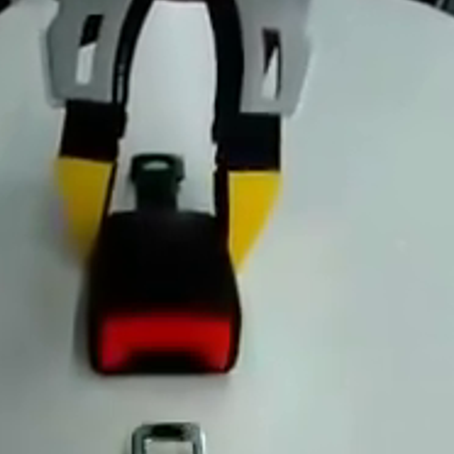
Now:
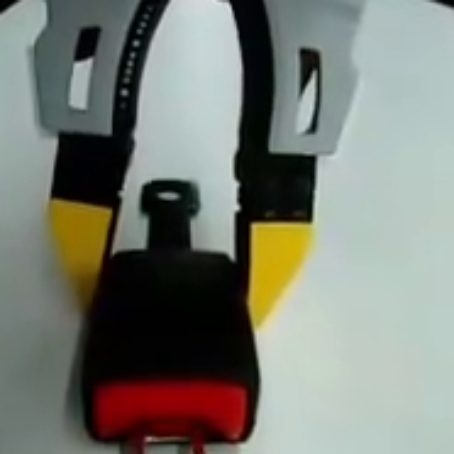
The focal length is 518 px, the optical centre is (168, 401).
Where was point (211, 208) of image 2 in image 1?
[193, 175]
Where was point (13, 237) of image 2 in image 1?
[14, 212]
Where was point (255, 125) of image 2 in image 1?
[228, 95]
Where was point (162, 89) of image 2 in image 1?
[149, 76]
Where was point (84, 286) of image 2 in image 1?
[82, 240]
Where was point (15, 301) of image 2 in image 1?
[19, 261]
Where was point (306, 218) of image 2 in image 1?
[274, 168]
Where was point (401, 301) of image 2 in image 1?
[373, 254]
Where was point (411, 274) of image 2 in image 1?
[382, 233]
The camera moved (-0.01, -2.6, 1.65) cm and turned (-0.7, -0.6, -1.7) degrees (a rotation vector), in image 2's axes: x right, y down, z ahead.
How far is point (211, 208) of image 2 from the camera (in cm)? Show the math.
Match in image 1: (193, 175)
Lens distortion: too large to triangulate
Estimated depth ≈ 24.1 cm
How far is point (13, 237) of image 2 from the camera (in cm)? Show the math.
Match in image 1: (14, 212)
Lens distortion: too large to triangulate
Estimated depth ≈ 22.4 cm
